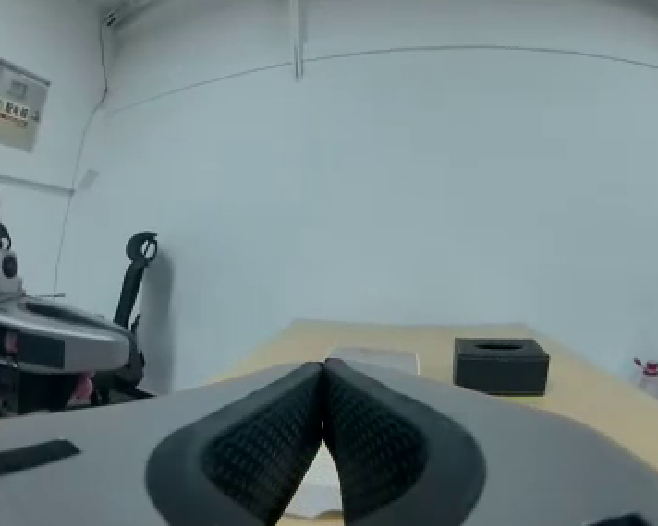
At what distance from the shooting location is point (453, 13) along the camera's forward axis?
42.02 inches

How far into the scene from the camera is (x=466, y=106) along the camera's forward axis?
1.108 m

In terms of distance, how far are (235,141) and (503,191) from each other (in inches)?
54.46

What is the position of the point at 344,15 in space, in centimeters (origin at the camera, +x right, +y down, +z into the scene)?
(9.0, -138.5, 120.8)

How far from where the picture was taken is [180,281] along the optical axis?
5.000 ft

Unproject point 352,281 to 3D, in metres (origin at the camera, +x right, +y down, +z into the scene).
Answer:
(0.105, 0.086, 1.284)

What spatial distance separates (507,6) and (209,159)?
1.918m

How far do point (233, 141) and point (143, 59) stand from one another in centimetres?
126.9

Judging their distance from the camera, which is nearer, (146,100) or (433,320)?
(433,320)

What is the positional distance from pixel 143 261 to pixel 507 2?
243.0 cm

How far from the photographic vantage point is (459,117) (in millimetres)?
1121

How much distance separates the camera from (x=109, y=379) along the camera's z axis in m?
1.141

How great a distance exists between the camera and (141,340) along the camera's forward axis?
1.637 metres

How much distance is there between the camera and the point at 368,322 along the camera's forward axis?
1.272m

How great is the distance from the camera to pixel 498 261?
1.127 metres

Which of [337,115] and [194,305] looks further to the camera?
[194,305]
